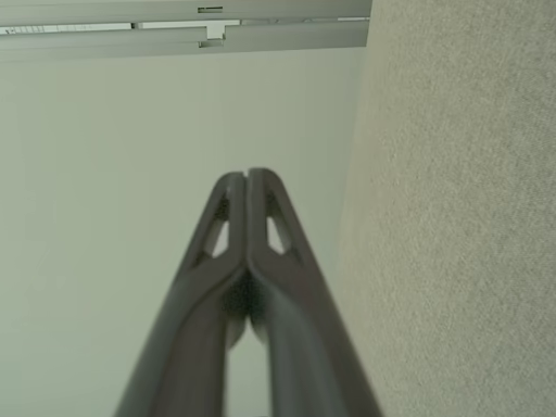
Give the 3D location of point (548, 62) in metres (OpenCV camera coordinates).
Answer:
(0.098, -0.053, 0.198)

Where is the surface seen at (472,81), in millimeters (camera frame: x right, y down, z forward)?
(90, -59, 252)

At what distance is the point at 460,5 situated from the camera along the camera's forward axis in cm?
25.7

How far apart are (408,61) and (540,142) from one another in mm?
138

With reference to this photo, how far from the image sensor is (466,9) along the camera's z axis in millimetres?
253

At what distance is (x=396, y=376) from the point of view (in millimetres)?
393

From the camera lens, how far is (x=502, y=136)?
0.761ft

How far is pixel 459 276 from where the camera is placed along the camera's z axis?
283 mm

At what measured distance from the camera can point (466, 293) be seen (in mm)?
278

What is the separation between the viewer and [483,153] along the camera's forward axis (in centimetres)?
24.8

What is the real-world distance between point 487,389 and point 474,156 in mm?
107

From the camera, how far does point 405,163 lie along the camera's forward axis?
13.70 inches

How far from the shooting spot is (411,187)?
33.9 cm

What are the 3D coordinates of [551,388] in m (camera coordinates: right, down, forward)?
(0.102, 0.067, 0.220)
